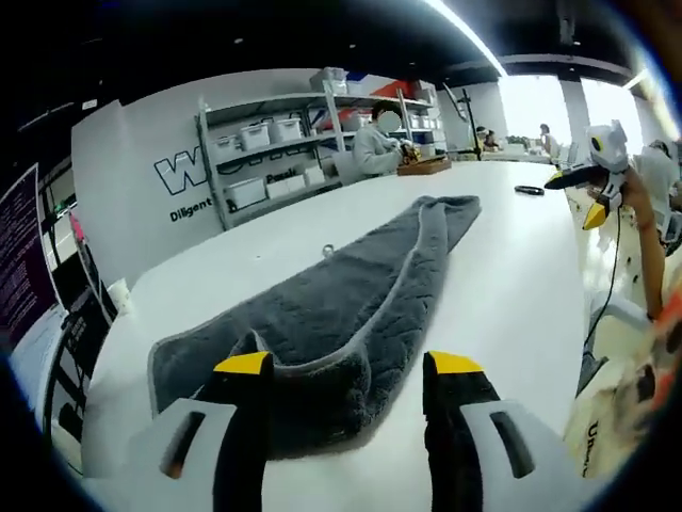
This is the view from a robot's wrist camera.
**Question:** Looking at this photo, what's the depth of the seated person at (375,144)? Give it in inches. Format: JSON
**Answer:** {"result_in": 57.7}

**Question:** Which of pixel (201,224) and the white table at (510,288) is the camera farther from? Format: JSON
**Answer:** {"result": "pixel (201,224)"}

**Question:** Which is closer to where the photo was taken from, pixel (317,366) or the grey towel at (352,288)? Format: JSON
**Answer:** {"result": "pixel (317,366)"}

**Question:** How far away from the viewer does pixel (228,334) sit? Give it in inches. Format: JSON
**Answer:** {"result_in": 9.4}

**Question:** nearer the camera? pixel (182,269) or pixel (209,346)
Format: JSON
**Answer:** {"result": "pixel (209,346)"}

